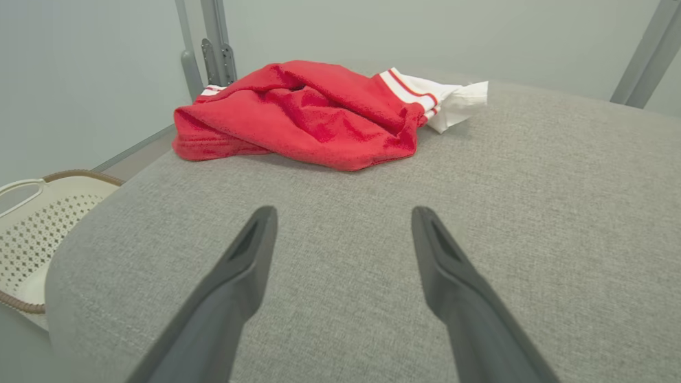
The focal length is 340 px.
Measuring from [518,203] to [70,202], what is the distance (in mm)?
750

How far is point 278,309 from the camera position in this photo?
0.637 feet

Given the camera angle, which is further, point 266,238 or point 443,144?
point 443,144

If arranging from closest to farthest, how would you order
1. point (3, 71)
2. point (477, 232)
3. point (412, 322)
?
point (412, 322) < point (477, 232) < point (3, 71)

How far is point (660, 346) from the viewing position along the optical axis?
0.564ft

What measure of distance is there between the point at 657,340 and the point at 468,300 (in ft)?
0.602

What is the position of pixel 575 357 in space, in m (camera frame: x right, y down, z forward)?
(0.123, 0.087, 0.170)

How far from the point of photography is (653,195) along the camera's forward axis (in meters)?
0.256

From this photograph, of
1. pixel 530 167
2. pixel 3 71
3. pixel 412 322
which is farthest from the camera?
pixel 3 71

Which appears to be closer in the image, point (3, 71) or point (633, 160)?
point (633, 160)

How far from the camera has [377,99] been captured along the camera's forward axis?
0.321 m

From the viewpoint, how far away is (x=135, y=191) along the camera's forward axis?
279mm

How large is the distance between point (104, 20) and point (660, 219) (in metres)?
0.904

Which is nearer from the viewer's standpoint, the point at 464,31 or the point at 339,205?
the point at 339,205

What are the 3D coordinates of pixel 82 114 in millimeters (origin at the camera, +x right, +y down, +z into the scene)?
(-527, -158, 669)

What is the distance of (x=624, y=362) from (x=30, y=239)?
82.0 cm

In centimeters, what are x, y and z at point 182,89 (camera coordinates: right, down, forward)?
(-42.3, -27.6, 89.5)

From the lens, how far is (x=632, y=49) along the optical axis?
631mm

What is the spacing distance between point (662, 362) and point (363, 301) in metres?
0.159

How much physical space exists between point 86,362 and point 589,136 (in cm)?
45.7

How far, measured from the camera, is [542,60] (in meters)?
0.701

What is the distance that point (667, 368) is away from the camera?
6.48 inches

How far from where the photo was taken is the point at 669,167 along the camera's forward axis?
0.943 ft
